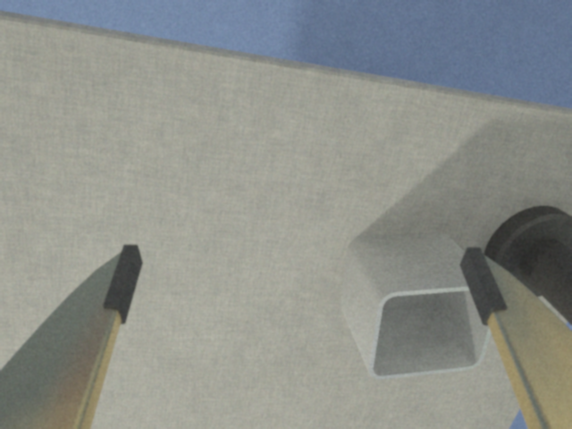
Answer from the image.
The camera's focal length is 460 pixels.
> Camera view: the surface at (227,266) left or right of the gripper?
left
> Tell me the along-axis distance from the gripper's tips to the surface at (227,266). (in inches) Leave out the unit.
6
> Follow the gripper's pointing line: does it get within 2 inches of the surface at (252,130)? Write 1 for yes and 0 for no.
0
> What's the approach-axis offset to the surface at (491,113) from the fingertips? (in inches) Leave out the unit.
8
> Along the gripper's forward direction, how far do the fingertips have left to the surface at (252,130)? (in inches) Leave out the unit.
7
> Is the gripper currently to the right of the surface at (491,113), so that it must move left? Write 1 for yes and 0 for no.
0
